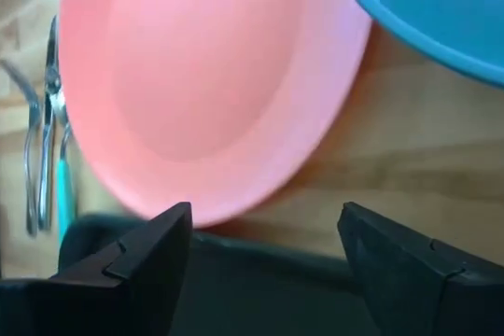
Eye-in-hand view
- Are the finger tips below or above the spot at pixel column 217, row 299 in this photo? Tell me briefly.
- The finger tips appear above the spot at pixel column 217, row 299 in the photo.
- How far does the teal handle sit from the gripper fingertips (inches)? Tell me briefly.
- roughly 9.8 inches
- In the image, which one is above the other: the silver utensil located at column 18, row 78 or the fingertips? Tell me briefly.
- The silver utensil located at column 18, row 78 appears above the fingertips in the image.
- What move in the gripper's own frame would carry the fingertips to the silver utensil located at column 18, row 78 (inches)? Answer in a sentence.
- It's 10.6 inches left, 1.2 inches up and 10.3 inches forward.
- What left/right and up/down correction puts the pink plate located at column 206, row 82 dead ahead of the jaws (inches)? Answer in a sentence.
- The offset is 1.3 inches left and 1.5 inches up.
